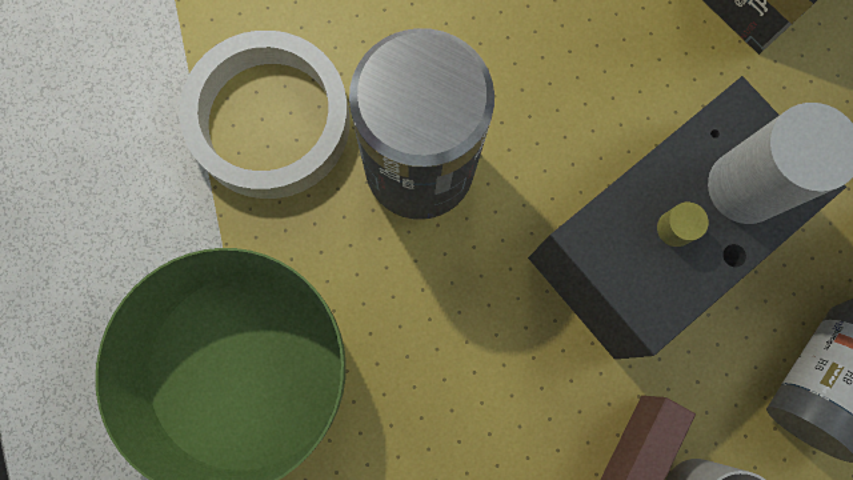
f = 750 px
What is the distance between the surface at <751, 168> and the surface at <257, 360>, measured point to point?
about 27.7cm
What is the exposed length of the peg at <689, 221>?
about 1.9cm
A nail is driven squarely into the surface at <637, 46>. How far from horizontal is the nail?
about 90 degrees
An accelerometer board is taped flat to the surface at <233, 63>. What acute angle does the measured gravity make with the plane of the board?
about 1 degree
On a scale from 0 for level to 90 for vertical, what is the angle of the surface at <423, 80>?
about 0 degrees
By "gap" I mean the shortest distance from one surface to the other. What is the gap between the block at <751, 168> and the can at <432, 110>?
about 5.2cm
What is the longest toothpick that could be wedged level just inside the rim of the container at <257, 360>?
about 11.9cm
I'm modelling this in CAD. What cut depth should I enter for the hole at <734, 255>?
about 1.7cm
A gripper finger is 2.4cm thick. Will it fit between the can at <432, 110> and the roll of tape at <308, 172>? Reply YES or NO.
NO
